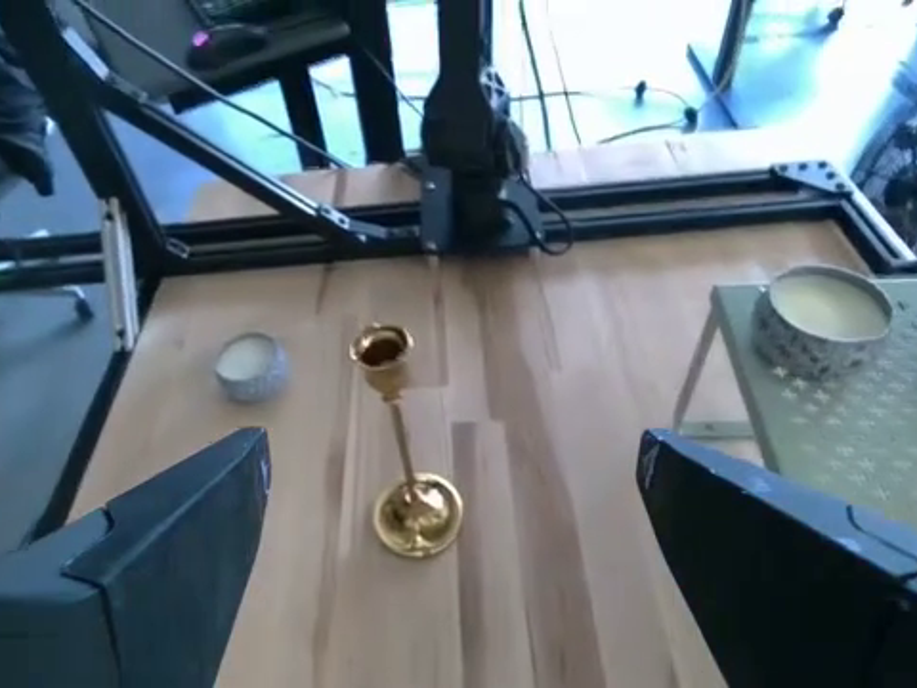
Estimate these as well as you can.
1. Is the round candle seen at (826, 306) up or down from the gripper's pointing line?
Down
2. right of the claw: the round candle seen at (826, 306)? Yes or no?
Yes
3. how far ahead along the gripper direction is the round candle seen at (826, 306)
About 0.214 m
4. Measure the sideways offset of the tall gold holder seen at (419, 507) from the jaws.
Left by 0.003 m
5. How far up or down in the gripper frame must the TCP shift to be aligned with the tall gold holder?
Down by 0.220 m
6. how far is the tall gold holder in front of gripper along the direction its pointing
About 0.295 m
